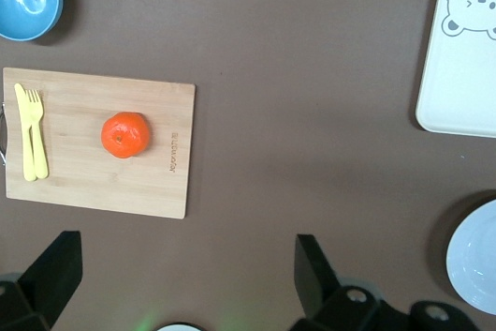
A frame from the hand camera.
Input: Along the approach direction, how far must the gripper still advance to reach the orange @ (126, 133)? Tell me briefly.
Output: Roughly 40.0 cm ahead of the tips.
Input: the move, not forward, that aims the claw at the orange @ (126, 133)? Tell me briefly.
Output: Jog 12.2 cm to the left and 0.1 cm up.
